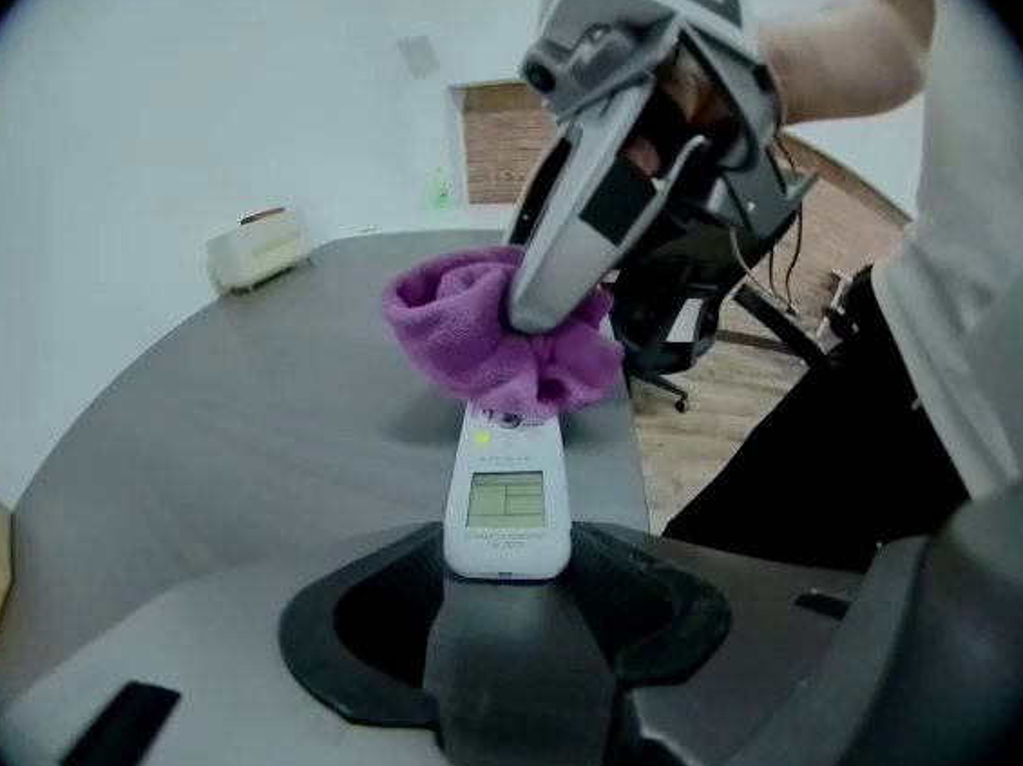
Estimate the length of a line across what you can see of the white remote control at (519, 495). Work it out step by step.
Physical span: about 4.7 cm
Endpoints: (449, 490), (568, 500)
Span in the image = sqrt((568 - 449)^2 + (500 - 490)^2) = 119 px
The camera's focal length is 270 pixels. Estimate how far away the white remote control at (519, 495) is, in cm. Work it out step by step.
Depth = focal length * physical span / span in the image = 270 * 4.7 / 119 = 10.7 cm
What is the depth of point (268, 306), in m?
0.34
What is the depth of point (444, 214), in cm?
96.7
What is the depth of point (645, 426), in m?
1.06
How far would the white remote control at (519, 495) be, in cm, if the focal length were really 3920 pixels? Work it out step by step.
Depth = focal length * physical span / span in the image = 3920 * 4.7 / 119 = 154.8 cm
